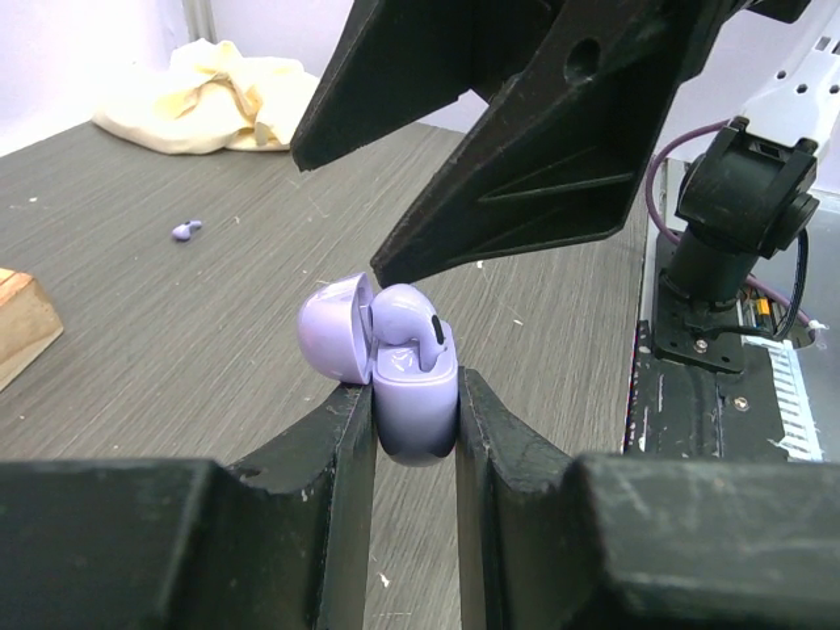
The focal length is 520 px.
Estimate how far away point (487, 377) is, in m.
0.39
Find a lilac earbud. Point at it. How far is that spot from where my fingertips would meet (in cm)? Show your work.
Where the fingertips would meet: at (412, 375), depth ~ 14.9 cm
Lilac earbud: at (403, 314), depth ~ 12.3 cm
Ahead = object depth - fingertip depth = 12.3 - 14.9 = -2.6 cm
Right of the fingertips ~ -0.2 cm
Down from the fingertips ~ -1.7 cm
Total distance = sqrt(ahead**2 + right**2 + down**2) = sqrt((-2.6)**2 + (-0.2)**2 + (-1.7)**2) = 3.1 cm
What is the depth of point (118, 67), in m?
0.72
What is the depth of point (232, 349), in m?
0.39
